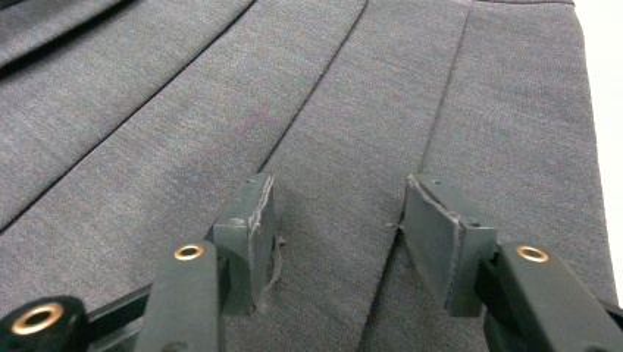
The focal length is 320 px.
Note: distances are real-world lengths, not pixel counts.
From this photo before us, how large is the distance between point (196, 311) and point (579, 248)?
4.62 inches

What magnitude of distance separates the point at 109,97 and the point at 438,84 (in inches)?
5.55

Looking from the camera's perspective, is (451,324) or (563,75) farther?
(563,75)

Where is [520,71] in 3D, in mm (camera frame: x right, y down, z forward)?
(91, -45, 137)

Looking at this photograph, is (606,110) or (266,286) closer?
(266,286)

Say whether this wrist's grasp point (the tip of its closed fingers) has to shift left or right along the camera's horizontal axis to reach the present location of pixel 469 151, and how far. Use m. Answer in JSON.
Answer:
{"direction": "right", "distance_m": 0.051}

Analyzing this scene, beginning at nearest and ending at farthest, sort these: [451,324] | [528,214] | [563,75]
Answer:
[451,324] → [528,214] → [563,75]

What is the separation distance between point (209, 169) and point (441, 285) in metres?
0.087

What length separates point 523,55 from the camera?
0.464 ft

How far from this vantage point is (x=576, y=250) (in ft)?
0.335

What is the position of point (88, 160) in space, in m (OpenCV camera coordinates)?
(-0.086, -0.006, 0.123)

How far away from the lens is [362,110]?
5.11 inches

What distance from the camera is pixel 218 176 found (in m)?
0.115

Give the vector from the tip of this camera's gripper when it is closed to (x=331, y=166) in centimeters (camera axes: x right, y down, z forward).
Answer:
(-0.1, -1.0, 0.6)

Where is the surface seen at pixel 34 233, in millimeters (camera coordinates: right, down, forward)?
(-88, 19, 101)

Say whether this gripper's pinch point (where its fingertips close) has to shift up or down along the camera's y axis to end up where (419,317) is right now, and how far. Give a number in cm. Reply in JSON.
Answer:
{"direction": "down", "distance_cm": 3.0}

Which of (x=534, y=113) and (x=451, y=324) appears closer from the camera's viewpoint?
(x=451, y=324)

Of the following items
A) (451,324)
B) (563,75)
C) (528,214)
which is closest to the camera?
(451,324)

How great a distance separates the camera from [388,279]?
9.3cm

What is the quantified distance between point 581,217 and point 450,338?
6.8cm

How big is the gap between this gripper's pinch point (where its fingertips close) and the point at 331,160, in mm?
14

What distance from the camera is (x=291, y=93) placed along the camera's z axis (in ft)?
0.443

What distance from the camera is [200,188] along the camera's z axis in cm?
11.4

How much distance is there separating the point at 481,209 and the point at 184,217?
0.098 m

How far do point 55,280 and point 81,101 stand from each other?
8.1cm

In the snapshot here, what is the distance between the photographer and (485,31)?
149mm

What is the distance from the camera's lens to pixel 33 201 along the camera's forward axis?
0.381 feet
